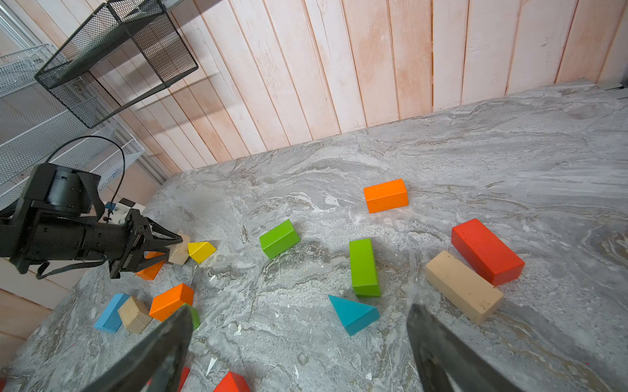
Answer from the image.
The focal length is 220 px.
Which way must you shift to be aligned with the tan block near (474, 296): left or right?
Right

After going 70 mm forward, am I still short of the green brick near (365, 282)? Reply YES or NO.
YES

For the next grasp on the red brick near (496, 263), shift left or shift right?
Right

How far is it, along the gripper's heading, from the fingertips to the tan block near (474, 296) (mm)?
83 mm

L/R offset to the green brick near (365, 282) from the tips (mm)?
73 mm to the right

In the direction the gripper is pointing, how far off is the red brick near (496, 263) (mm)?
104 mm

